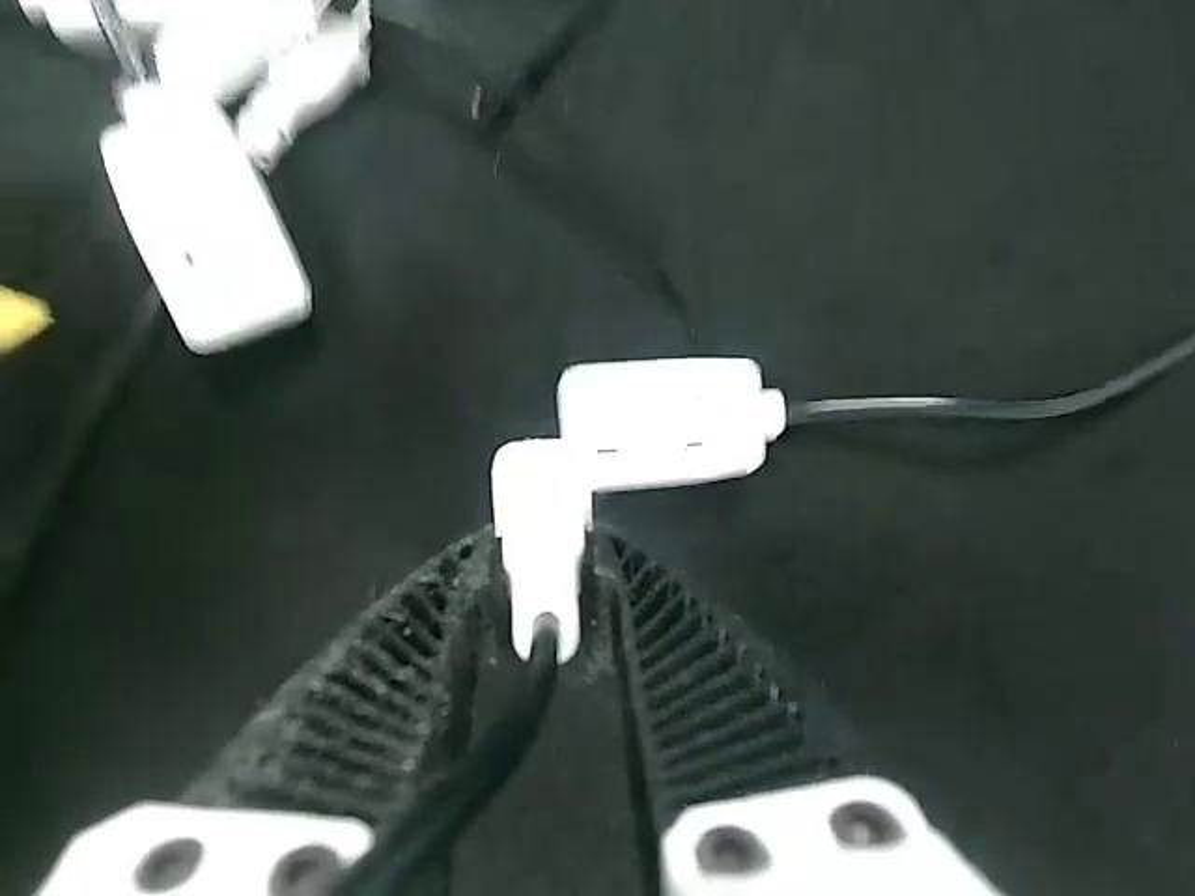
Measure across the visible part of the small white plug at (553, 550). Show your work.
Actual size ≈ 1.2 cm
Edges: (501, 550), (583, 550)
Size in pixels = 583 - 501 = 82 px
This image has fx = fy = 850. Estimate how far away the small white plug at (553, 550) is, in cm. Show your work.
Distance from the camera = focal length * actual size / size in pixels = 850 * 1.2 / 82 = 12.4 cm
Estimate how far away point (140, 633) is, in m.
0.211
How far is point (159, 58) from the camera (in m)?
0.200
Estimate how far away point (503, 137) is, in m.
0.225
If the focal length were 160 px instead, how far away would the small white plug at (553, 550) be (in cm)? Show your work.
Distance from the camera = focal length * actual size / size in pixels = 160 * 1.2 / 82 = 2.3 cm
